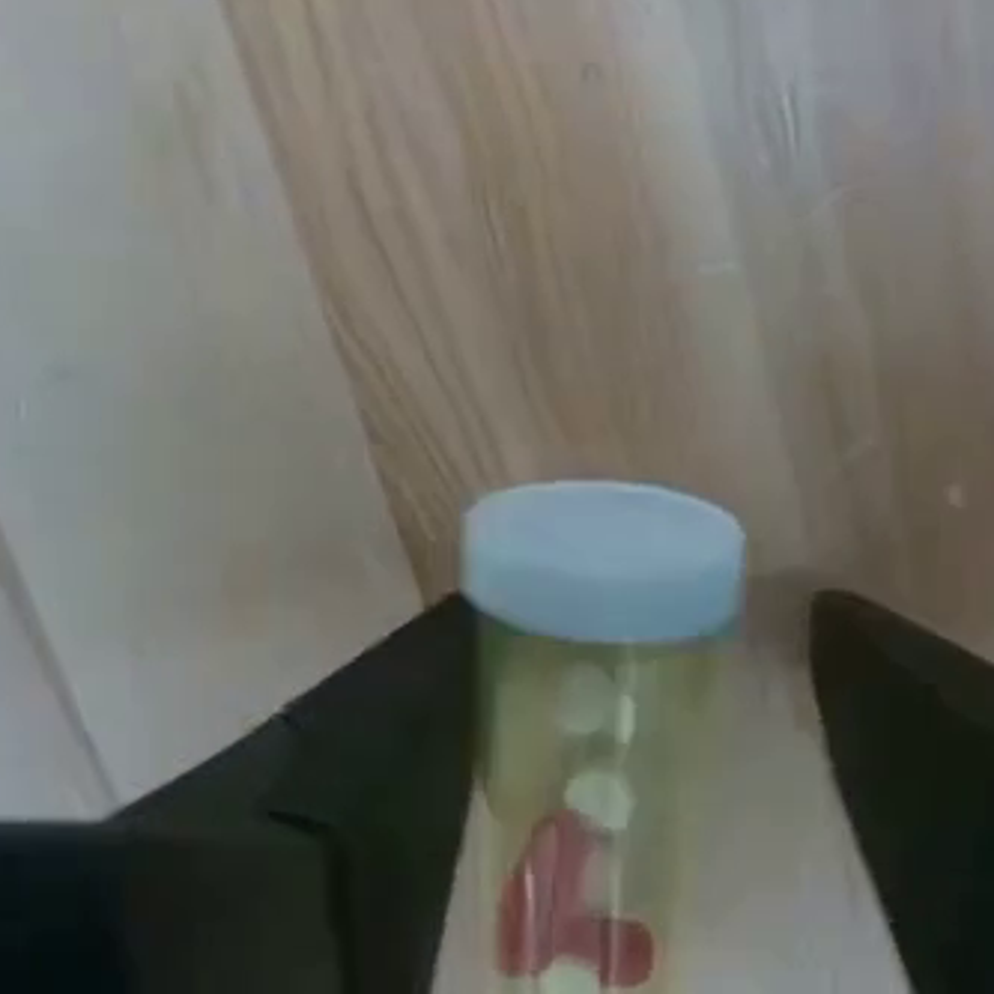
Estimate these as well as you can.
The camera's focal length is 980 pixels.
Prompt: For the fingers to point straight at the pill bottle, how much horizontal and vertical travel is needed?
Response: left by 0.006 m and up by 0.012 m

